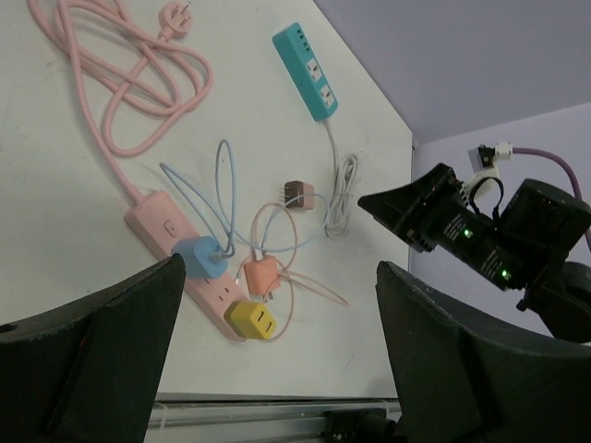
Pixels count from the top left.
So how far is the surface at 30,412 from the surface at 66,376, in centimeters? Reply in plain English.
I'd say 0.9 cm.
In terms of distance to the camera, which is greater: the surface at 361,205 or the surface at 251,334? Reply in plain English.
The surface at 361,205 lies farther out.
The surface at 361,205 and the surface at 478,204: distance, in centimeters? Reply in plain English.
Approximately 14.7 cm.
Of the surface at 142,343 and the surface at 66,376, which sits deeper in the scene? Reply in plain English.
That would be the surface at 142,343.
